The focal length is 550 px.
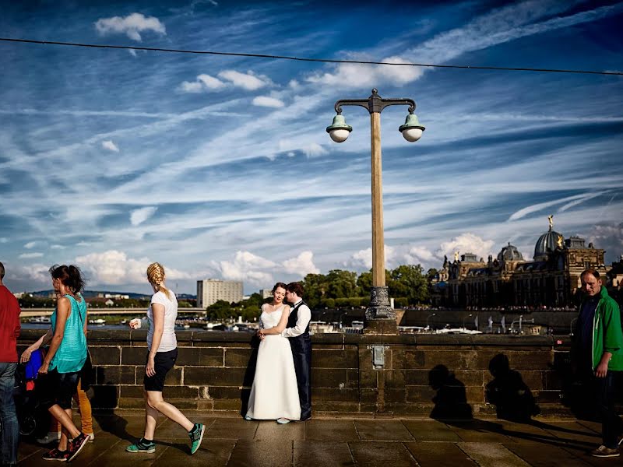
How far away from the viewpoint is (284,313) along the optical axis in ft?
25.5

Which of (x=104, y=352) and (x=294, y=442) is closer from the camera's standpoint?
(x=294, y=442)

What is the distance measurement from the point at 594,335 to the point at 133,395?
652cm

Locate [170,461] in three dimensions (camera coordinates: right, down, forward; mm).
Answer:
(-1518, 2468, 5945)

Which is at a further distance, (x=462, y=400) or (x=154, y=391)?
(x=462, y=400)

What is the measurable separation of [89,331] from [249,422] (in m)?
2.78

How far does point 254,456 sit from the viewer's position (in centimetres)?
623

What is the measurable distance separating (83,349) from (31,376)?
27.1 inches

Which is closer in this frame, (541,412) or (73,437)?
(73,437)

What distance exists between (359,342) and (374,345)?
0.80ft

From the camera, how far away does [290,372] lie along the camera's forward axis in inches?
310

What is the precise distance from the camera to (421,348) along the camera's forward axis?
8661mm

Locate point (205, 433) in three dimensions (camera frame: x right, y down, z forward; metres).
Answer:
(-1.38, 2.62, 7.21)

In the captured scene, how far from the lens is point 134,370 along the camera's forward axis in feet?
28.3

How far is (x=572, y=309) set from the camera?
76442 millimetres

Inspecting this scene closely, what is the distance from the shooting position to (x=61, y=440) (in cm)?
612

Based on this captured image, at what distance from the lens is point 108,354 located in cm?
867

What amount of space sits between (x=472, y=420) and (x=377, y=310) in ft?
7.01

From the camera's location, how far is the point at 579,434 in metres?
7.56

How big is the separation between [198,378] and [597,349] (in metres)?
5.59

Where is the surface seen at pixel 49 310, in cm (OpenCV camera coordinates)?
(-3079, 911, 6434)
